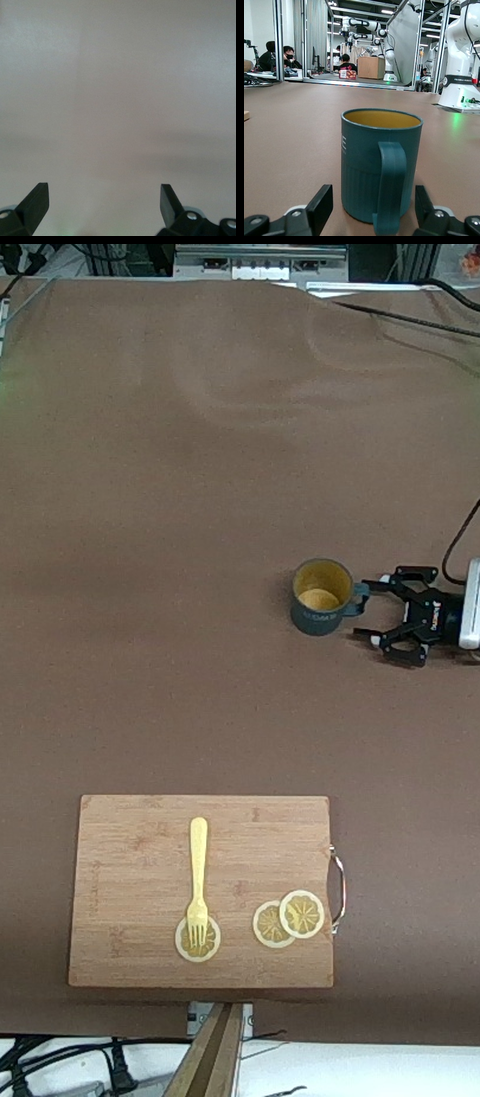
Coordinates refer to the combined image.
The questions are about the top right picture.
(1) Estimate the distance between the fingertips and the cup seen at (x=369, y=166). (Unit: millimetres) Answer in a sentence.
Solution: Measured from the fingertips, the cup seen at (x=369, y=166) is 26mm away.
